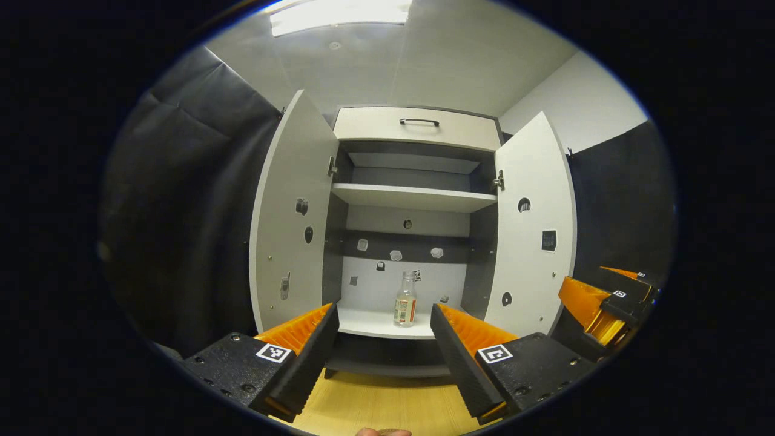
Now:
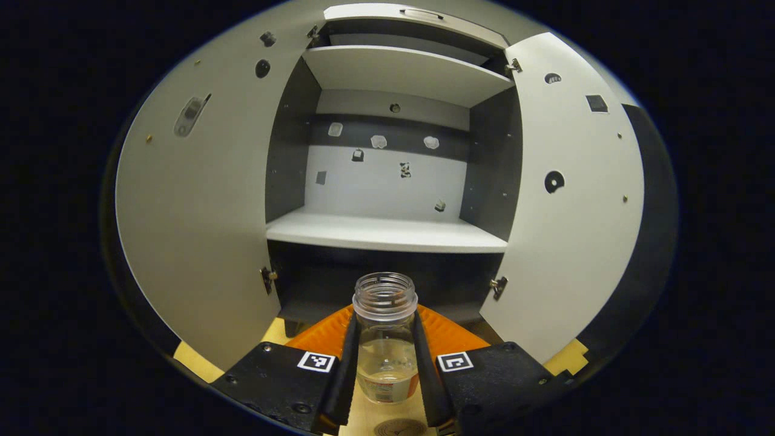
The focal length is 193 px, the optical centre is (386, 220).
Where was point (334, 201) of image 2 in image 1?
[364, 299]
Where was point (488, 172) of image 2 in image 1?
[479, 277]
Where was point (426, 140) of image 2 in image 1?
[433, 251]
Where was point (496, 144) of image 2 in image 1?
[483, 256]
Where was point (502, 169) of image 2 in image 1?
[485, 279]
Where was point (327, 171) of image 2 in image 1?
[358, 276]
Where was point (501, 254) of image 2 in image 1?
hidden
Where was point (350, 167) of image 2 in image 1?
[375, 274]
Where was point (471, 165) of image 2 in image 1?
[470, 266]
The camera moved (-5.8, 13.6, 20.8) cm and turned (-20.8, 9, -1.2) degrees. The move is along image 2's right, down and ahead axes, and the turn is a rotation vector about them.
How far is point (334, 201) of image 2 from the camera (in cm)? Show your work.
Match in image 1: (364, 299)
Lens distortion: too large to triangulate
Depth by eye ≈ 54.7 cm
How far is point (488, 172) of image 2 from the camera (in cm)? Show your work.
Match in image 1: (479, 277)
Lens distortion: too large to triangulate
Depth by eye ≈ 43.0 cm
